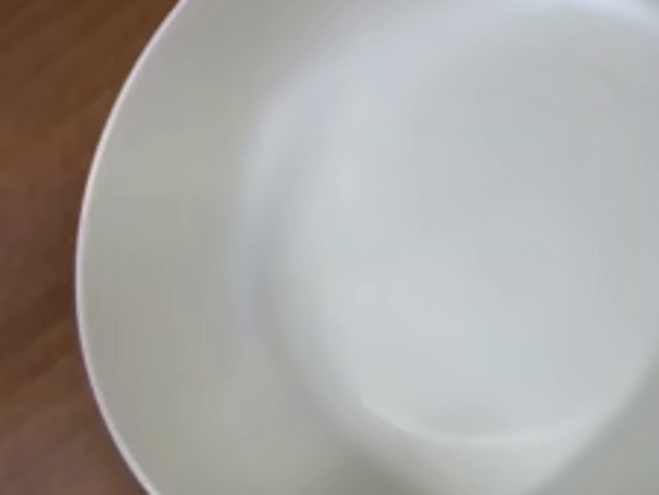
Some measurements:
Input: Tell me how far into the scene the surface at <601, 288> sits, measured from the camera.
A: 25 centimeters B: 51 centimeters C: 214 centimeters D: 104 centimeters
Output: A
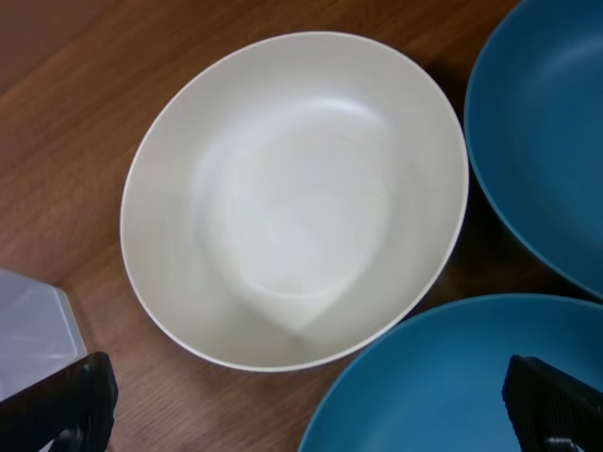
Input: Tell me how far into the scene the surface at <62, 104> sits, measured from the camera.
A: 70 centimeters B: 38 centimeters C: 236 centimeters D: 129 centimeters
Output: B
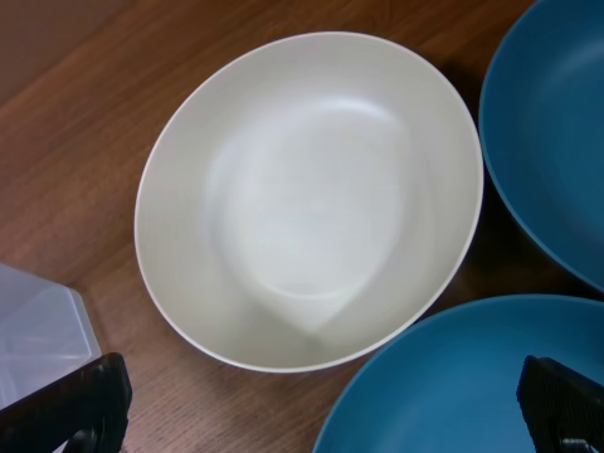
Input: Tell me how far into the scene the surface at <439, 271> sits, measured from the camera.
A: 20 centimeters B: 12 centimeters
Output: A
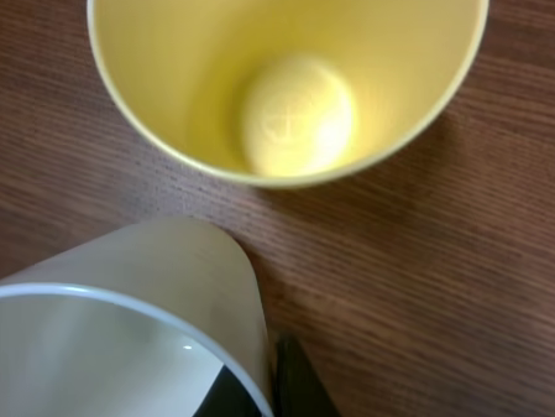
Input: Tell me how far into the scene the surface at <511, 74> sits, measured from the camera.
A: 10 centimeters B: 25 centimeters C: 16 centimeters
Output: C
